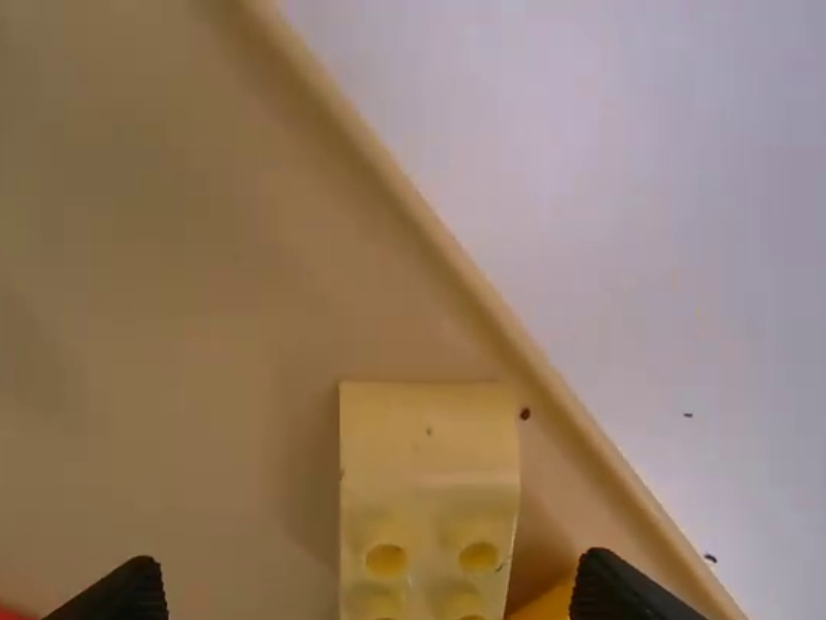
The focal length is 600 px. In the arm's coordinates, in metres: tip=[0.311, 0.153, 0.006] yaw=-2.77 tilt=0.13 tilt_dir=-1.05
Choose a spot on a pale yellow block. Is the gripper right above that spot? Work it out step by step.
Pale yellow block: pixel (430, 518)
Where the gripper would land: (372, 538)
Offset right in the image ~ 0.010 m
Offset up in the image ~ 0.004 m
Image right, in the arm's axes = (cos(yaw), sin(yaw)) = (cos(-2.77), sin(-2.77)) = (-0.932, -0.363)
Image up, in the arm's axes = (-sin(yaw), cos(yaw)) = (0.363, -0.932)
Move = offset right * image right + offset up * image up = 0.010 * (-0.932, -0.363) + 0.004 * (0.363, -0.932) = (-0.008, -0.007) m
New position = tip + move = (0.311, 0.153) + (-0.008, -0.007) = (0.303, 0.146) m
Length of the move = sqrt((-0.008)**2 + (-0.007)**2) = 0.011 m
Lined up (within 0.02 m)? 0.011 < 0.02, so yes
